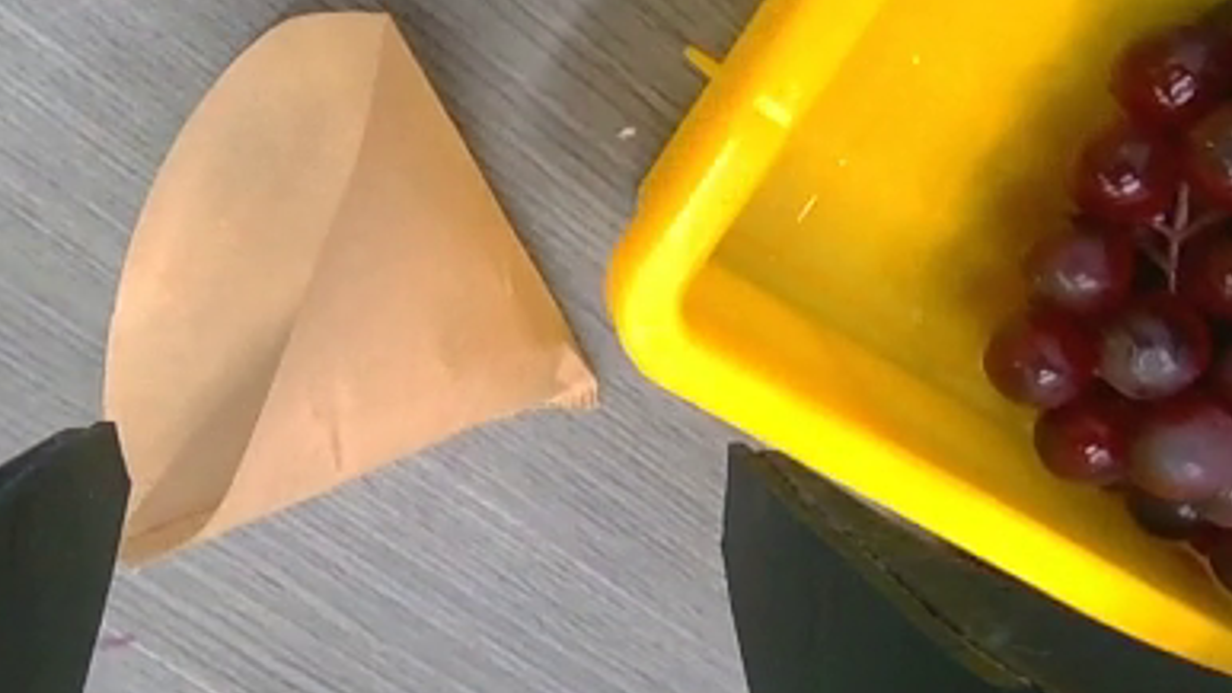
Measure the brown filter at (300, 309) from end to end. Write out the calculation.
Real size ≈ 9.5 cm
Endpoints: (217, 81), (360, 475)
Size in pixels = √((360 - 217)² + (475 - 81)²) = 419 px
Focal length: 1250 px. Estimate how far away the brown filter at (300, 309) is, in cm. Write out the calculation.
Depth = focal length × real size / size in pixels = 1250 × 9.5 / 419 = 28.3 cm
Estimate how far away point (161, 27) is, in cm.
25.6
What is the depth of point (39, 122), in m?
0.262
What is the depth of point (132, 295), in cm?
27.7
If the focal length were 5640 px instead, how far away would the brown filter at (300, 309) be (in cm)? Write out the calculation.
Depth = focal length × real size / size in pixels = 5640 × 9.5 / 419 = 127.9 cm
